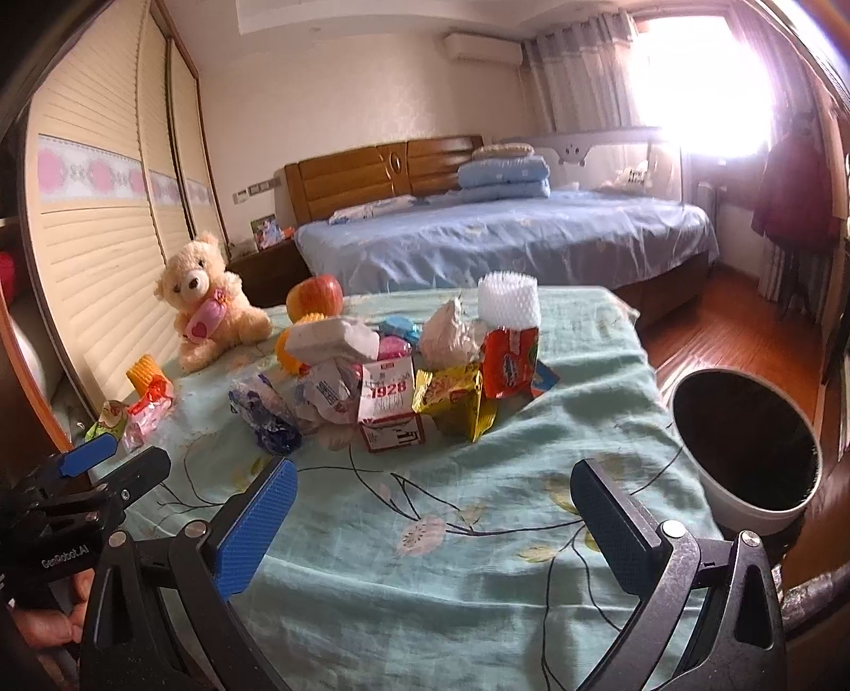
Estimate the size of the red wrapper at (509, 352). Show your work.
Actual span ≈ 5.4 cm
Endpoints: (509, 329), (509, 396)
Apparent span = 396 - 329 = 67 px
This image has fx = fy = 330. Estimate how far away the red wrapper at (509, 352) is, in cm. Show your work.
Distance from the camera = focal length · actual span / apparent span = 330 · 5.4 / 67 = 26.6 cm
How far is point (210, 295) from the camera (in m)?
0.427
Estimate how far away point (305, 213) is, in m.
2.160
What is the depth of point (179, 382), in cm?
41.6
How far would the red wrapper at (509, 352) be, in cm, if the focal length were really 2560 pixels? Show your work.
Distance from the camera = focal length · actual span / apparent span = 2560 · 5.4 / 67 = 206.3 cm
